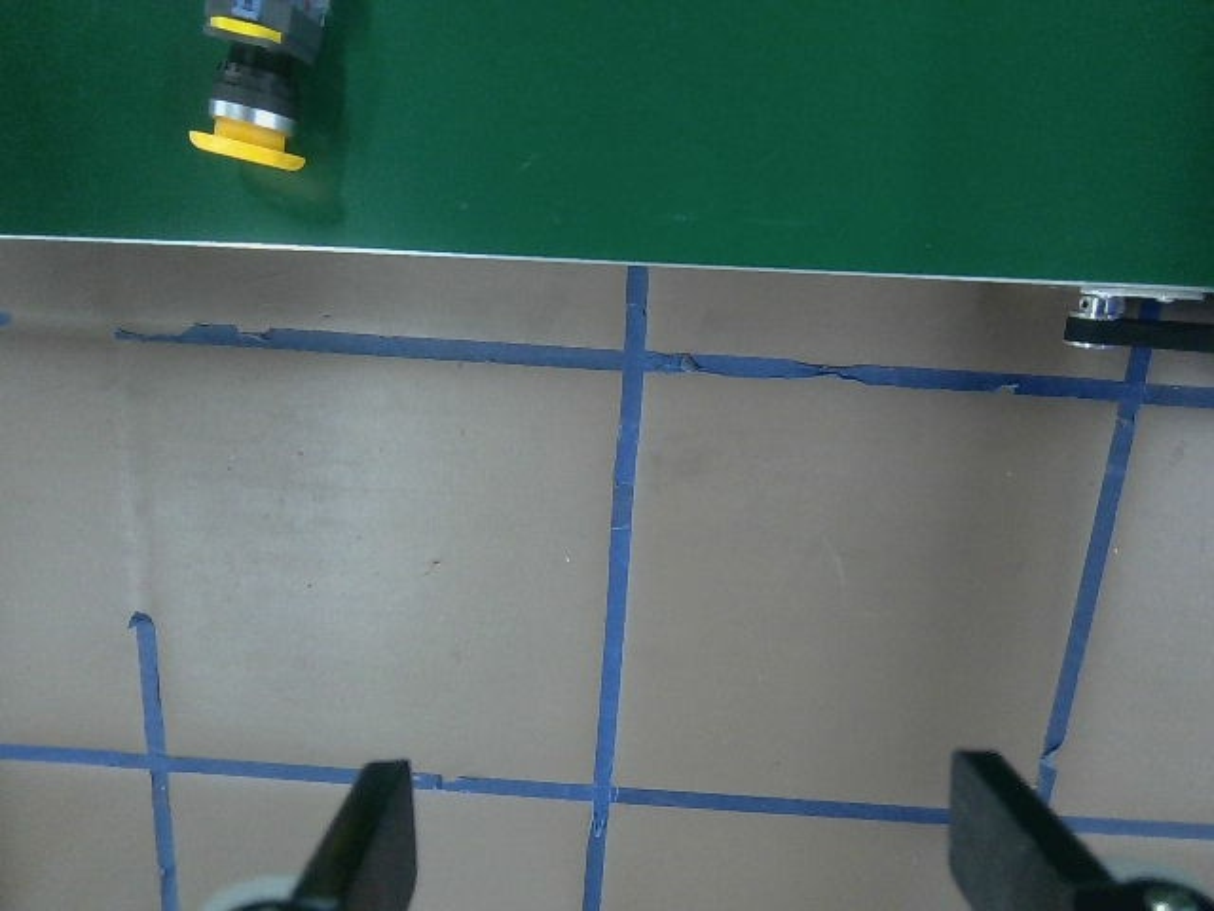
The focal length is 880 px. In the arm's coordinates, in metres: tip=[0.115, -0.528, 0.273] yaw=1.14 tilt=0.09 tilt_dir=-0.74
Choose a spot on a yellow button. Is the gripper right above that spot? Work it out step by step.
Yellow button: pixel (255, 93)
Spot straight below the gripper: (651, 461)
Error right in the picture: about -0.140 m
Error up in the picture: about 0.157 m
Picture right, in the arm's axes = (cos(yaw), sin(yaw)) = (cos(1.14), sin(1.14)) = (0.418, 0.909)
Picture up, in the arm's axes = (-sin(yaw), cos(yaw)) = (-0.909, 0.418)
Move = error right * picture right + error up * picture up = -0.140 * (0.418, 0.909) + 0.157 * (-0.909, 0.418) = (-0.201, -0.062) m
Target = tip + move = (0.115, -0.528) + (-0.201, -0.062) = (-0.086, -0.590) m
Distance to move = sqrt((-0.201)^2 + (-0.062)^2) = 0.210 m
Lined up (within 0.02 m)? 0.210 >= 0.02, so no
